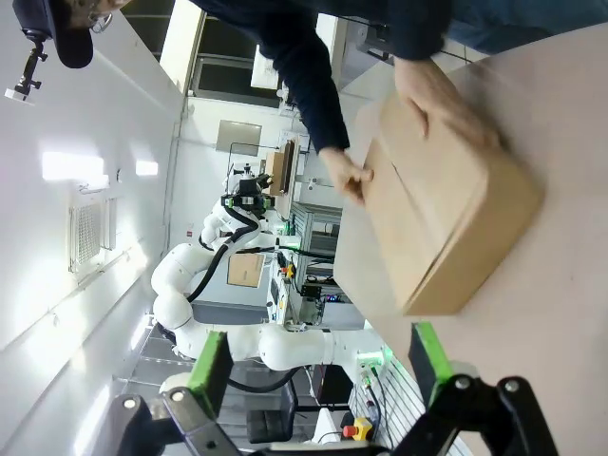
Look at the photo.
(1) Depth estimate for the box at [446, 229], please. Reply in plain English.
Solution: The camera depth at the box at [446, 229] is 400 millimeters.
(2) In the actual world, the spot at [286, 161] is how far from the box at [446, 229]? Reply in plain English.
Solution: A string stretched from the spot at [286, 161] to the box at [446, 229] would measure 1912 millimeters.
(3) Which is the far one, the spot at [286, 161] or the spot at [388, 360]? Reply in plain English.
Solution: Seen from the camera, of the spot at [286, 161] and the spot at [388, 360] the further one is the spot at [286, 161].
